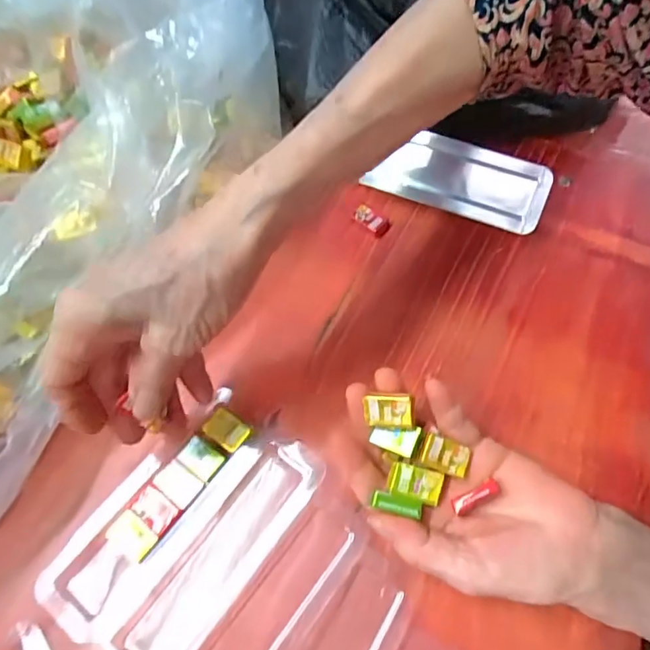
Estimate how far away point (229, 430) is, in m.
0.293
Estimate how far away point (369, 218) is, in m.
0.366
